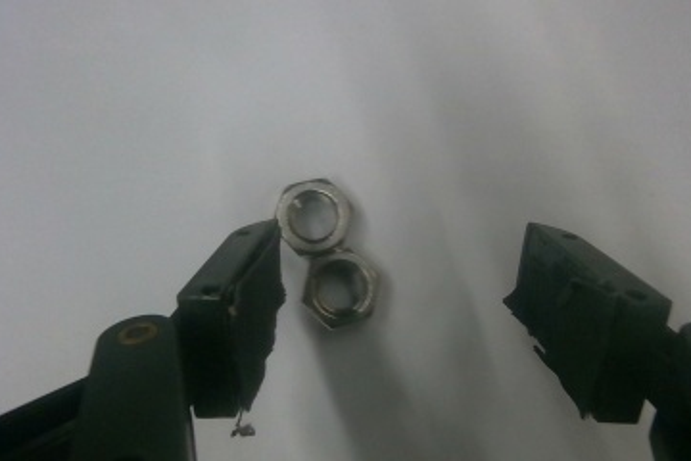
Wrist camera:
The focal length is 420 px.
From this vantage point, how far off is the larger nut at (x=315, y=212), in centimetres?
Somewhere near 13 cm.
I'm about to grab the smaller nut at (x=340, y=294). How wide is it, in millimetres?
Approximately 22 mm.
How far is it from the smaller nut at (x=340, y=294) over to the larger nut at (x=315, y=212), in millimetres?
I get 26 mm.
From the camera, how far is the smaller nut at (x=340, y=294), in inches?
5 in from the camera.
